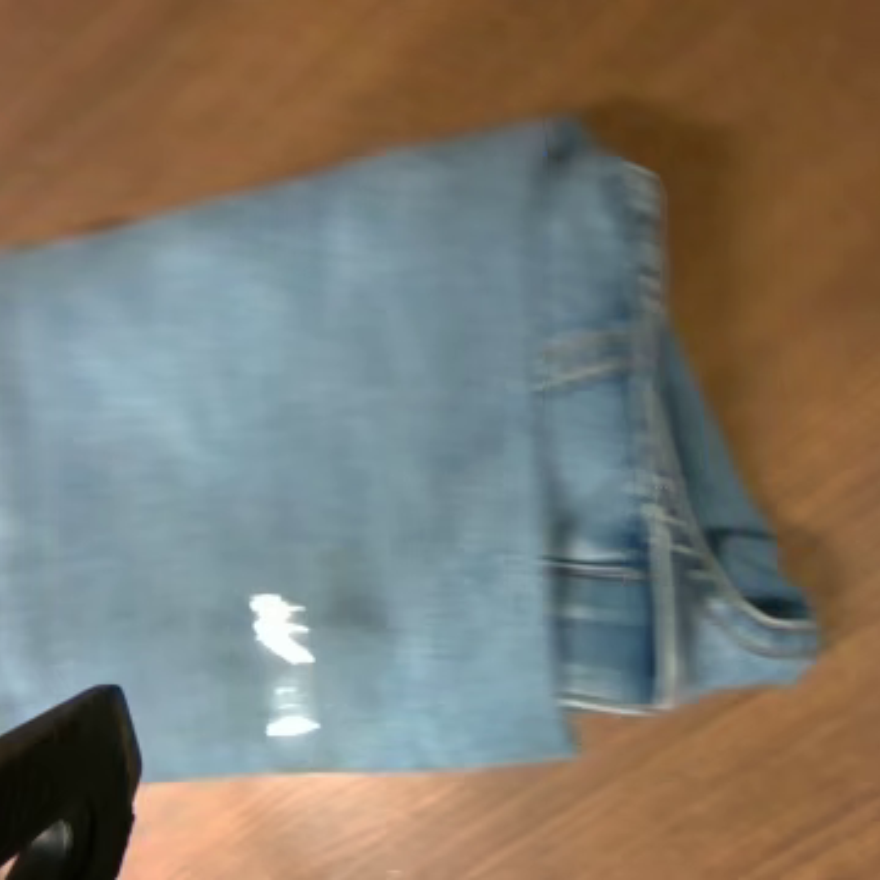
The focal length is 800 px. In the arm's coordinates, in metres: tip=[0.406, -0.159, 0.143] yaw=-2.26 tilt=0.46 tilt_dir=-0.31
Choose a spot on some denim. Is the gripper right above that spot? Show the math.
Denim: pixel (323, 394)
Going straight down, the gripper lands at: (616, 565)
Gap right in the picture: about -0.086 m
Gap up in the picture: about 0.045 m
Picture right, in the arm's axes = (cos(yaw), sin(yaw)) = (cos(-2.26), sin(-2.26)) = (-0.636, -0.772)
Picture up, in the arm's axes = (-sin(yaw), cos(yaw)) = (0.772, -0.636)
Move = gap right * picture right + gap up * picture up = -0.086 * (-0.636, -0.772) + 0.045 * (0.772, -0.636) = (0.089, 0.038) m
Goal = tip + move = (0.406, -0.159) + (0.089, 0.038) = (0.495, -0.121) m
Length of the move = sqrt(0.089^2 + 0.038^2) = 0.097 m
Lined up (within 0.02 m)? 0.097 >= 0.02, so no
